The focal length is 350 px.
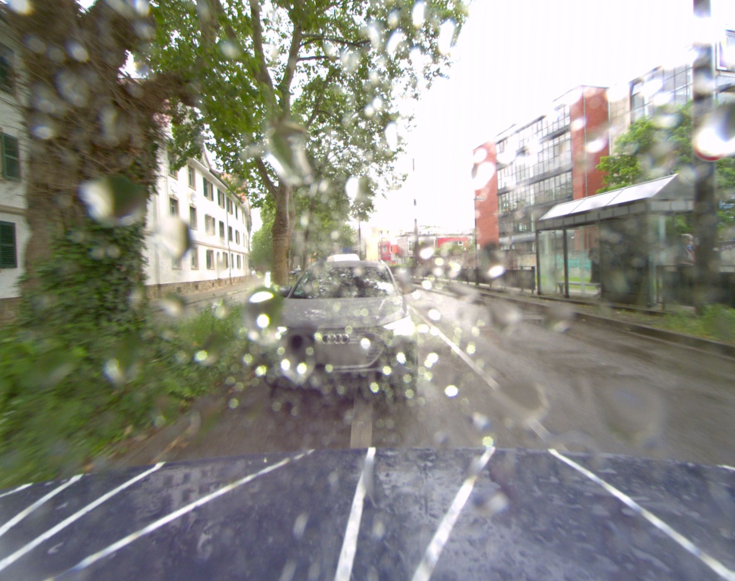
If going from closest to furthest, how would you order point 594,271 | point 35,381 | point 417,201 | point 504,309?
point 35,381 → point 594,271 → point 504,309 → point 417,201

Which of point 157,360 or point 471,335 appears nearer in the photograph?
point 157,360

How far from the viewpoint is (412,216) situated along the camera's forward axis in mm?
28938

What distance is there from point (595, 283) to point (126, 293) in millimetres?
11392

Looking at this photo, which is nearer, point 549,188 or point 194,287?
point 194,287

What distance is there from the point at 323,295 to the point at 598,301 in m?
8.89

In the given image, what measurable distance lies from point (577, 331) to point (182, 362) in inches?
314

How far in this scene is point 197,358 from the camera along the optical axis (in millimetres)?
4737

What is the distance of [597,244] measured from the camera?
10.4 m

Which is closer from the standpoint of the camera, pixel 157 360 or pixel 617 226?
pixel 157 360

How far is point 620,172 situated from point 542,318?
79.8ft

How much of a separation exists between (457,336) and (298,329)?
15.8 feet

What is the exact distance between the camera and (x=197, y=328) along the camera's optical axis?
24.4 feet

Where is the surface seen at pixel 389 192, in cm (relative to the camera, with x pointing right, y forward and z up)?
(122, 1898, 538)

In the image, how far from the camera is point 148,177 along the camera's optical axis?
421cm

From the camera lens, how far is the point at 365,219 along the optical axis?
19.7m

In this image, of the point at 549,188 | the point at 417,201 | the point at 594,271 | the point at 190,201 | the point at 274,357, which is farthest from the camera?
the point at 549,188

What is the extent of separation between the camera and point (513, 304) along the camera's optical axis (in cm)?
1251

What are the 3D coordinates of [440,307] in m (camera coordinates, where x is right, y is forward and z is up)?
(2.65, 12.92, -0.59)

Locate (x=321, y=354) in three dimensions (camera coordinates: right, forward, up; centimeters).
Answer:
(-46, 359, -64)

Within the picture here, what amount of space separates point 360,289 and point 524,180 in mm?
41564

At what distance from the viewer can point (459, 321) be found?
981cm

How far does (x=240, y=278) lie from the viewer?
41.5 m
